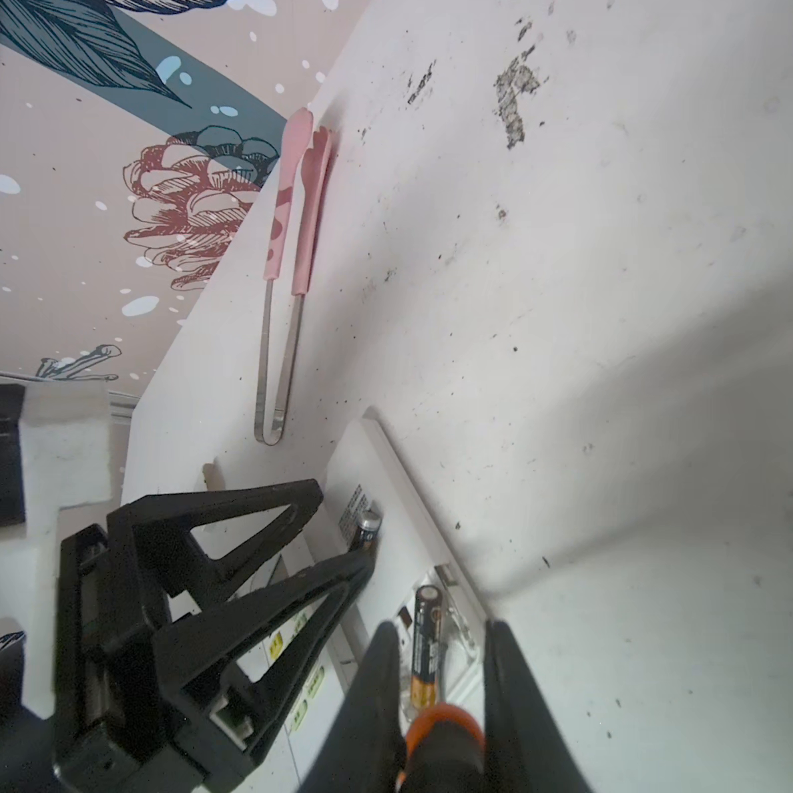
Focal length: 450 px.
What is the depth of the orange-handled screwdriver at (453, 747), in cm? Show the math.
Actual span ~ 1.1 cm
Edge pixels: (407, 747), (484, 747)
Span in pixels = 484 - 407 = 77 px
Distance = focal length * actual span / span in pixels = 450 * 1.1 / 77 = 6.4 cm
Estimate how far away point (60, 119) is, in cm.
43.5
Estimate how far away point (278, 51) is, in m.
0.413
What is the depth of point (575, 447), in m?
0.155
